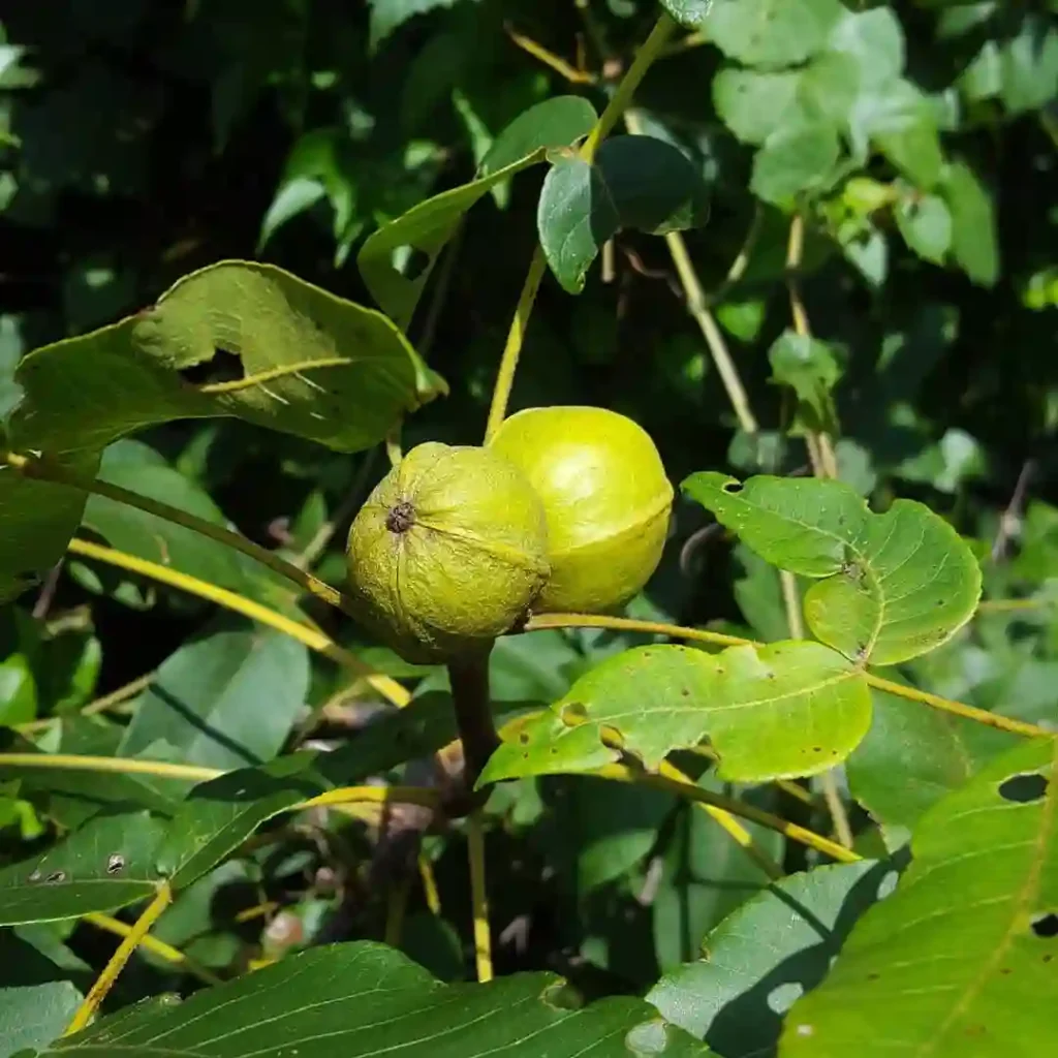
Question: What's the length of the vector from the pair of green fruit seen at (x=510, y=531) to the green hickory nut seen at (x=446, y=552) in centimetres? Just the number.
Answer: 1.1

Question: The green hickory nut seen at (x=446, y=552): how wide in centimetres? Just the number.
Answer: 2.9

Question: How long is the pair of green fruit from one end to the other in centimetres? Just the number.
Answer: 5.1

